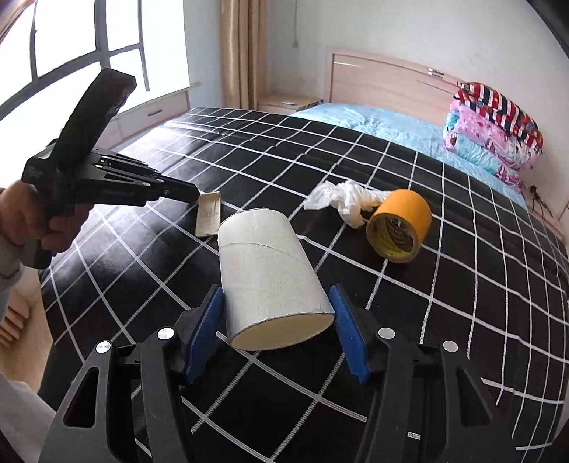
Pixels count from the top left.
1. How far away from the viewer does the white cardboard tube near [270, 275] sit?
About 4.5 inches.
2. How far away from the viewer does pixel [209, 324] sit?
About 3.6 inches.
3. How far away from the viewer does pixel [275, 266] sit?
About 4.7 inches.
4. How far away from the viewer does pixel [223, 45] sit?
About 49.6 inches.
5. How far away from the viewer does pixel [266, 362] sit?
About 4.9 inches.
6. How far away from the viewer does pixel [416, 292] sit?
About 6.0 inches.
